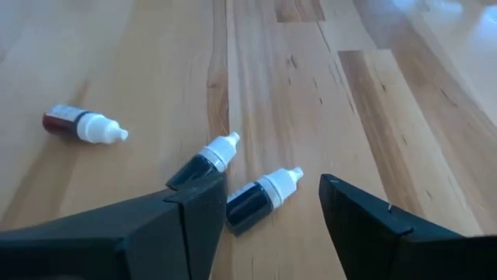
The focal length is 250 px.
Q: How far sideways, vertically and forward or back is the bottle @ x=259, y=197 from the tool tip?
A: left by 0.3 inches, down by 0.6 inches and forward by 0.5 inches
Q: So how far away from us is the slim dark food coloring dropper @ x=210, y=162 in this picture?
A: 5.3 inches
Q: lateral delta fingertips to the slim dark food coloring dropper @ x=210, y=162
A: left by 1.3 inches
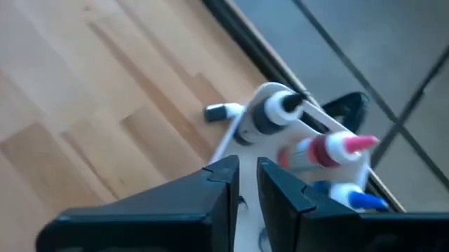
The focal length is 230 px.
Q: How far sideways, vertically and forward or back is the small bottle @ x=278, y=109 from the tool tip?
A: right by 1.2 inches, up by 0.1 inches and forward by 3.4 inches
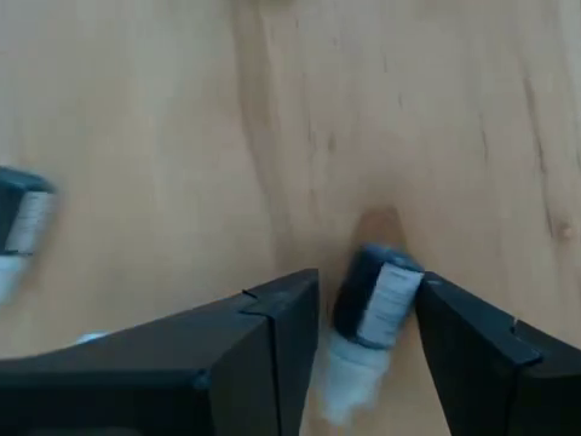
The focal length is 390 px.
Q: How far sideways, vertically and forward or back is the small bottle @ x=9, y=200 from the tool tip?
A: left by 4.1 inches, up by 0.8 inches and forward by 0.5 inches
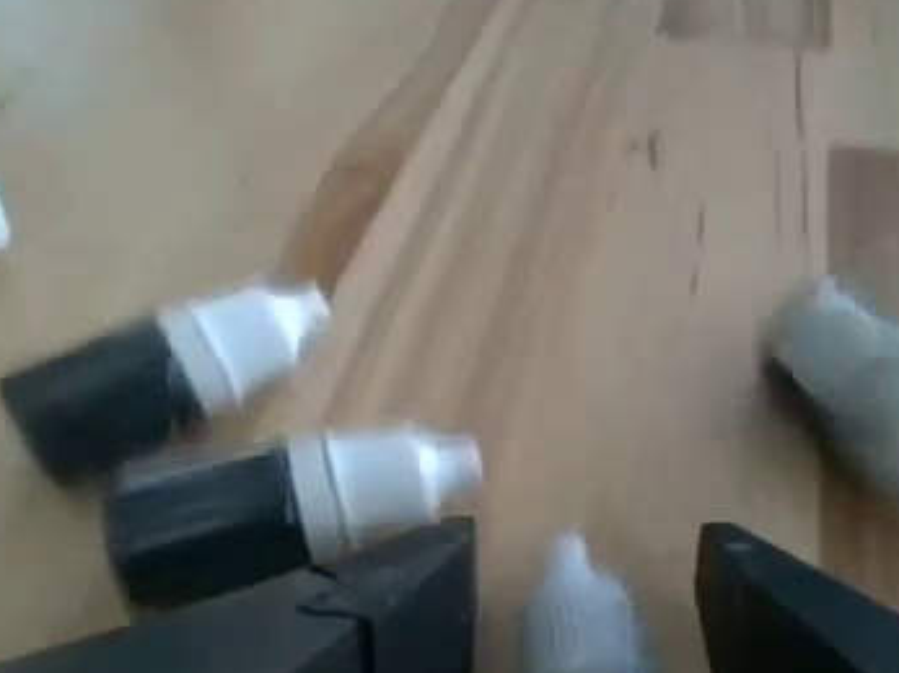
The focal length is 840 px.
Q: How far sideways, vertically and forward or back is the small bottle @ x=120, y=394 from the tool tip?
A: left by 2.7 inches, up by 0.6 inches and forward by 0.8 inches
